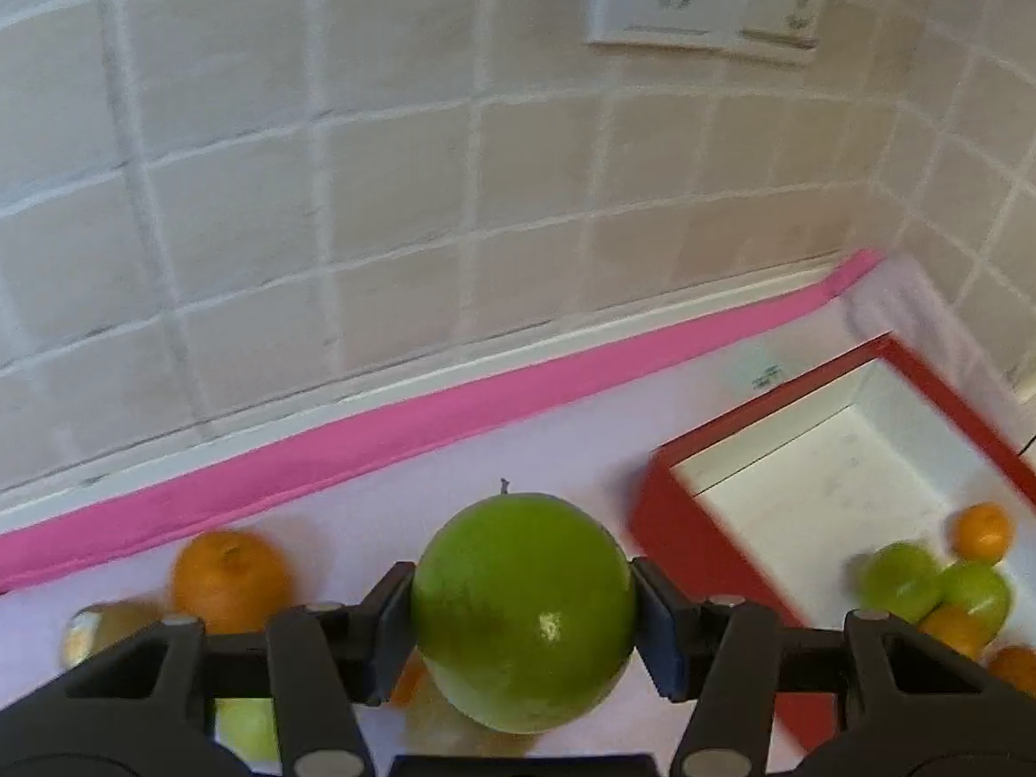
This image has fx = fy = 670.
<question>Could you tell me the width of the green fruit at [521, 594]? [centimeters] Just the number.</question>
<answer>4.3</answer>
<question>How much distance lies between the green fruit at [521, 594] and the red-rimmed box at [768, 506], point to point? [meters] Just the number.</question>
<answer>0.286</answer>
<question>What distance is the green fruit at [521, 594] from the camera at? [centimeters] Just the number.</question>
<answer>12.0</answer>
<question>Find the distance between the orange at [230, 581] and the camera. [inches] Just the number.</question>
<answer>9.9</answer>
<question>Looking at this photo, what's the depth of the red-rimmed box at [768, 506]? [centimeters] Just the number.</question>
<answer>36.8</answer>
